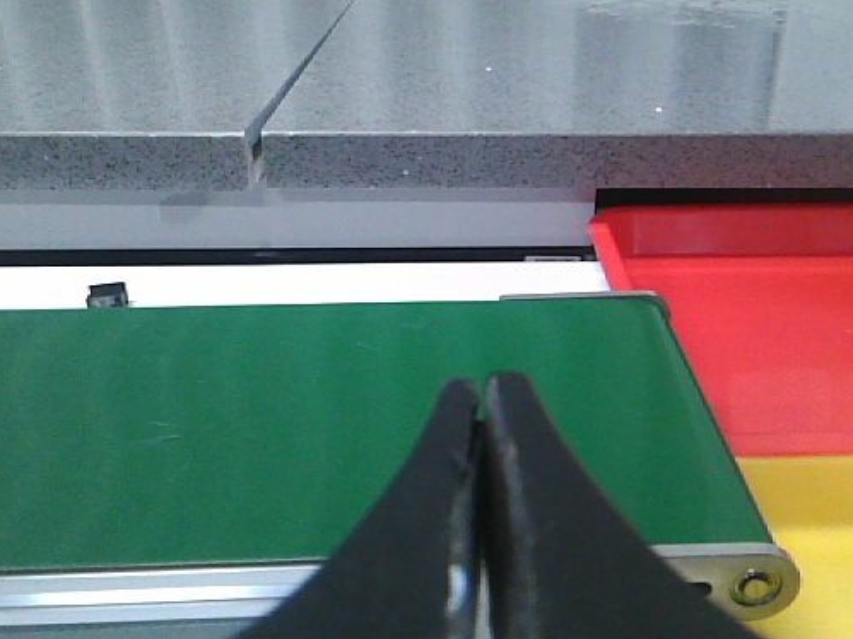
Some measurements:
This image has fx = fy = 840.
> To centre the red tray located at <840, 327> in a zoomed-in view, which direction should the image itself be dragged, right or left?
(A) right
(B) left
B
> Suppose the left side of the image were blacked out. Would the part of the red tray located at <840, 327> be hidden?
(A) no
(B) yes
A
